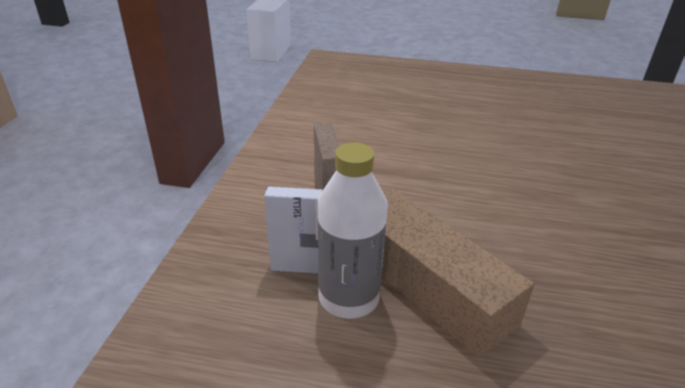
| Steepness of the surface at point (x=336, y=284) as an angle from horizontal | 90° |
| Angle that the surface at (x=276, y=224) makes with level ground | 90° |
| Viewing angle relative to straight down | 54° |
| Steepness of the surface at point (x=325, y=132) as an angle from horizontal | 0° |
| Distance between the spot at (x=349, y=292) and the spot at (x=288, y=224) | 85 mm |
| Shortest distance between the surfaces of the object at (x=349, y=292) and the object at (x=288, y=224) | 9 mm |
